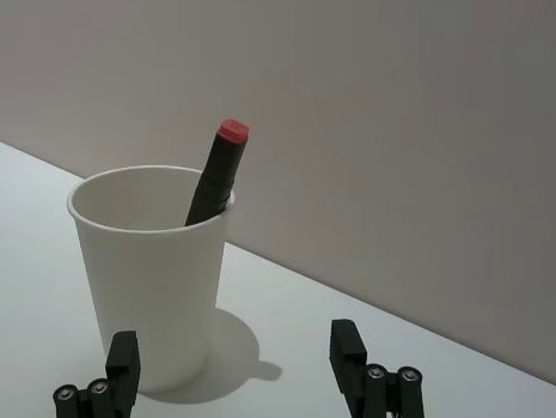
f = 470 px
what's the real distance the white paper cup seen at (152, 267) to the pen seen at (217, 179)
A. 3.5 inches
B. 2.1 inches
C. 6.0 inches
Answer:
B
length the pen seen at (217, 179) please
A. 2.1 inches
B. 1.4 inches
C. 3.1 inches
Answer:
A
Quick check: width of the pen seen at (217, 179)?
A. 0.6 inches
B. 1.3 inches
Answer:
A
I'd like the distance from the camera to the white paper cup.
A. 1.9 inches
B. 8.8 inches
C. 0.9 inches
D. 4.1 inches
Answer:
B
